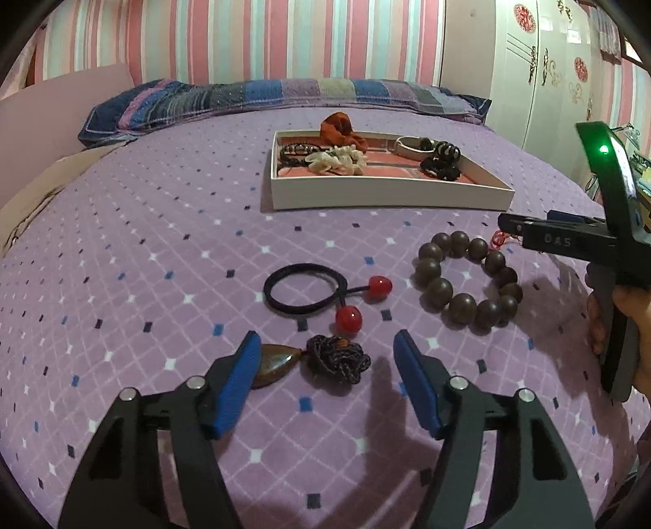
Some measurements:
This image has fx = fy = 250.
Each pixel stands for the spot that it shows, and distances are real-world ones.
the spot at pixel (235, 468)–the spot at pixel (322, 481) distance	4 centimetres
greater camera distance (the spot at pixel (416, 206), the spot at pixel (322, 481))	the spot at pixel (416, 206)
the spot at pixel (381, 318)/the spot at pixel (235, 468) farther from lens	the spot at pixel (381, 318)
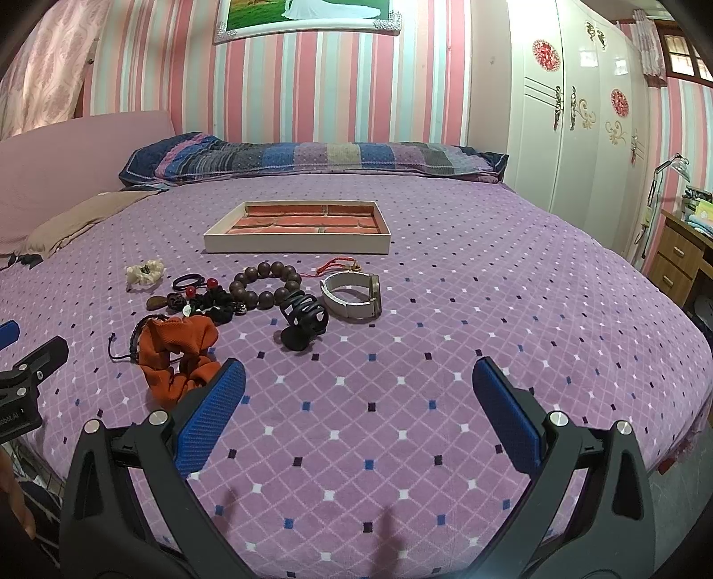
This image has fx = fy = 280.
the spot at pixel (453, 168)–the spot at pixel (540, 104) distance	72 centimetres
greater camera distance (the spot at pixel (540, 104), the spot at pixel (296, 477))	the spot at pixel (540, 104)
the spot at pixel (578, 327)/the spot at pixel (192, 384) farther from lens	the spot at pixel (578, 327)
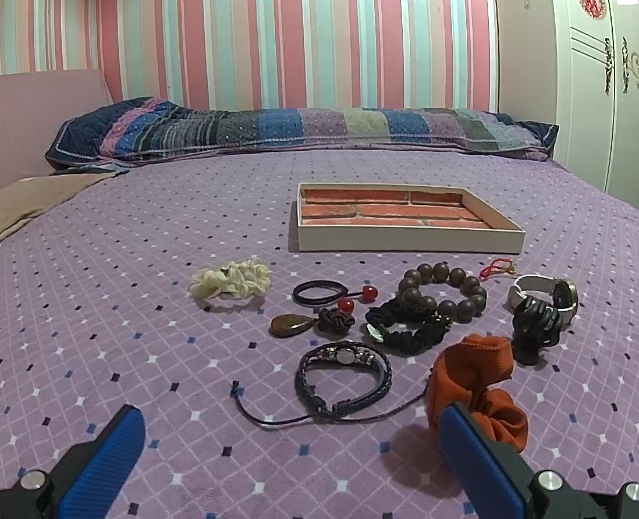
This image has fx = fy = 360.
the spot at pixel (184, 9)–the spot at pixel (169, 157) distance	107 centimetres
greater camera distance (the spot at pixel (256, 89), the spot at pixel (279, 381))	the spot at pixel (256, 89)
the spot at pixel (169, 157)/the spot at pixel (184, 9) farther from lens	the spot at pixel (184, 9)
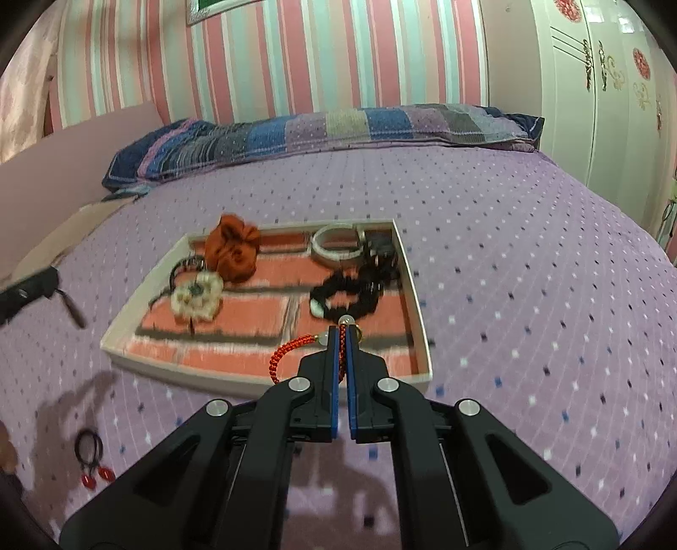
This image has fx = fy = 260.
the spot at pixel (354, 402)–the spot at pixel (256, 355) distance	17 centimetres
greater camera distance (the spot at pixel (252, 255), the spot at pixel (256, 355))	the spot at pixel (252, 255)
the spot at pixel (354, 402)/the spot at pixel (174, 184) farther from lens	the spot at pixel (174, 184)
